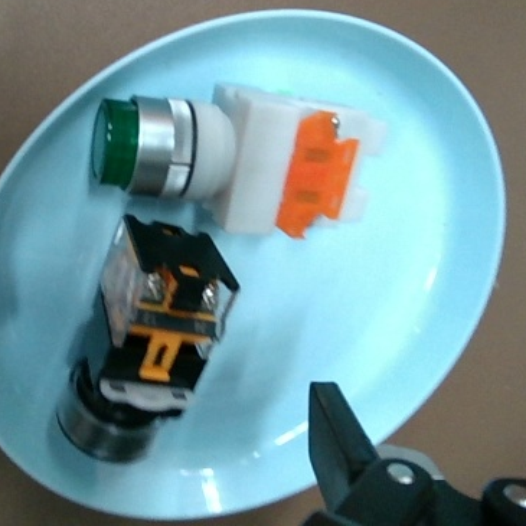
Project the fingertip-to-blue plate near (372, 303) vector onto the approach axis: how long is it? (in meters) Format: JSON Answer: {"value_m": 0.05}
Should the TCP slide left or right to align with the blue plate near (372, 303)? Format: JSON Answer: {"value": "right"}
